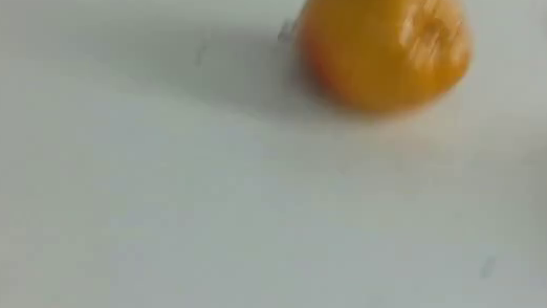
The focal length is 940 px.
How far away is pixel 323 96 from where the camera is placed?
39.2cm

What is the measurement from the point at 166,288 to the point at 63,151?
7.1 centimetres

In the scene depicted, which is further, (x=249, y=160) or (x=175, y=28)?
(x=175, y=28)

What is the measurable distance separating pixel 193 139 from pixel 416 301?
0.332 feet

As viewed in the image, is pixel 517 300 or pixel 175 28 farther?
pixel 175 28

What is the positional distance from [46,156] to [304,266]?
0.091m

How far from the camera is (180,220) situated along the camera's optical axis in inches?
11.84

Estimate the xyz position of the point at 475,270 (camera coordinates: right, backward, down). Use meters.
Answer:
(0.068, -0.316, 0.040)

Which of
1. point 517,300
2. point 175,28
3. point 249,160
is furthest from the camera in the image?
point 175,28

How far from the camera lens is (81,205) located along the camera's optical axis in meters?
0.295

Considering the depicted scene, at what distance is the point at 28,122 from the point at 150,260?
77 mm

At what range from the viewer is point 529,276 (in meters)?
0.321

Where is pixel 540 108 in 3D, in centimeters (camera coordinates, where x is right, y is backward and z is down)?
(12.7, -44.4, -2.2)

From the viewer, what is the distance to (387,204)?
337mm

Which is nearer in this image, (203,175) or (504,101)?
(203,175)

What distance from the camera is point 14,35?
1.223 feet

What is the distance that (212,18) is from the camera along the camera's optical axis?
430 millimetres

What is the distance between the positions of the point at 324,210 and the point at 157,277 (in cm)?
7.2

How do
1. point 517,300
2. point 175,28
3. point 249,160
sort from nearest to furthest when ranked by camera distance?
1. point 517,300
2. point 249,160
3. point 175,28

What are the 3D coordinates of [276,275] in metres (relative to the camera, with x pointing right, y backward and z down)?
(0.001, -0.289, 0.037)

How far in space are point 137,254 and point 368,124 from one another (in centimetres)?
13.4

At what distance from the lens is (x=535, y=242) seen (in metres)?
0.341

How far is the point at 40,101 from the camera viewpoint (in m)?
0.340
